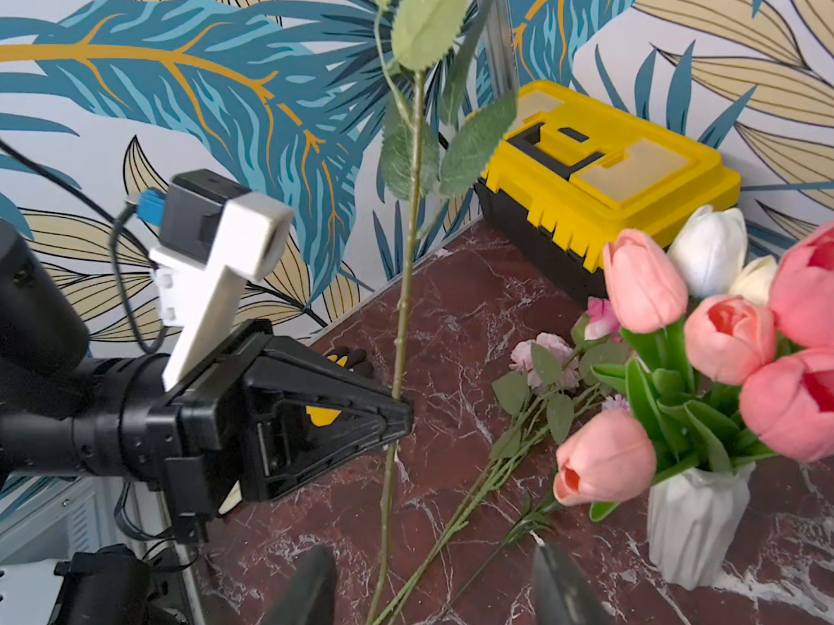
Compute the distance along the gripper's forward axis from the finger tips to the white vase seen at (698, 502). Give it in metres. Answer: The along-axis distance from the fingertips to the white vase seen at (698, 502) works out to 0.158 metres.
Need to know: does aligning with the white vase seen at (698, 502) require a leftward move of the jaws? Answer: No
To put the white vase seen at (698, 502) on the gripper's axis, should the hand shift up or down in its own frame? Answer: For pointing at the white vase seen at (698, 502), the required vertical shift in gripper coordinates is down.
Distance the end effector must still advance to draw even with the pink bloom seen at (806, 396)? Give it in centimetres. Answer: Measured along the approach axis, the fingertips are short of the pink bloom seen at (806, 396) by 7.3 centimetres.
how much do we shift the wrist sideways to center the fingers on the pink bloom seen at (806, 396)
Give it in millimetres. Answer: The left/right displacement of the pink bloom seen at (806, 396) relative to the tool tip is 131 millimetres to the right.
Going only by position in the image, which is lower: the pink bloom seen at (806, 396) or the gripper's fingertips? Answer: In the image, the gripper's fingertips appear lower than the pink bloom seen at (806, 396).
